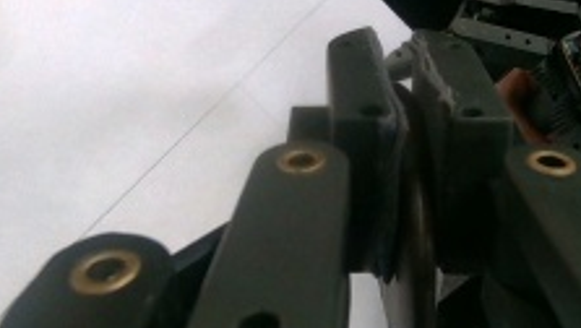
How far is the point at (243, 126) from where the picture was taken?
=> About 35.6 cm
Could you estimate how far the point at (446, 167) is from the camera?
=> About 8.5 cm
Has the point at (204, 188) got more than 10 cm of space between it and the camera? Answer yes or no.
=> Yes
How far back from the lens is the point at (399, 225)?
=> About 9.5 cm
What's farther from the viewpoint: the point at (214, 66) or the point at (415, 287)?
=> The point at (214, 66)
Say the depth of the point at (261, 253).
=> About 6.6 cm
